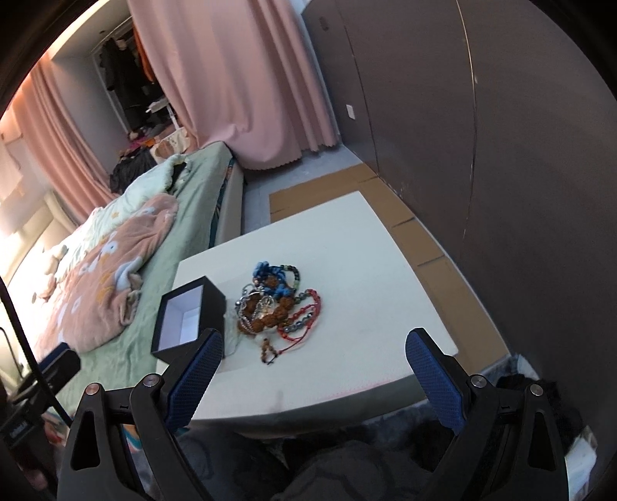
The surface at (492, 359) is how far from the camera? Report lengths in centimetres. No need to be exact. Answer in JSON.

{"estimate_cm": 53}

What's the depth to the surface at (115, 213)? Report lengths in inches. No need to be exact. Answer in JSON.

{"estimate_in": 33}

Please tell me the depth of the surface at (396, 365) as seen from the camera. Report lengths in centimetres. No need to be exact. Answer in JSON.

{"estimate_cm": 23}

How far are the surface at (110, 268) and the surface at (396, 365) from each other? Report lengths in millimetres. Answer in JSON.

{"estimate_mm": 713}

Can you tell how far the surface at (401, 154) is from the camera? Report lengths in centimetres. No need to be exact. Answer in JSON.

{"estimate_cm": 89}

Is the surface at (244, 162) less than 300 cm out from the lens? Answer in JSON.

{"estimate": true}

